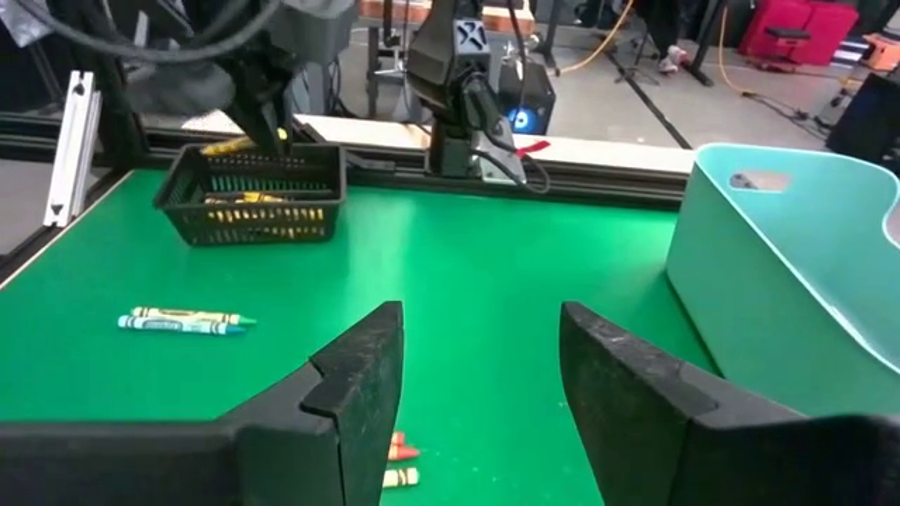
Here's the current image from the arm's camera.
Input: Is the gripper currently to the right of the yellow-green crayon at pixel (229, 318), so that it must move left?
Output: yes
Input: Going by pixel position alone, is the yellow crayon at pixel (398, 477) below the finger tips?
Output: Yes.
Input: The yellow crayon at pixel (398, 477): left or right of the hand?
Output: That's left.
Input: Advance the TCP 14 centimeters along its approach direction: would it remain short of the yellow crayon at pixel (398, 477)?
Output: no
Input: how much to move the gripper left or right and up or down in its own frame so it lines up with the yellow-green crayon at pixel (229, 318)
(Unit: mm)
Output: Move 175 millimeters to the left and 114 millimeters down.
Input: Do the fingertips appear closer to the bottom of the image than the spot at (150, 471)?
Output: No.
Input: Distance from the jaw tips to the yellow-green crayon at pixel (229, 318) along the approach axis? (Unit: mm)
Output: Something like 208 millimeters.
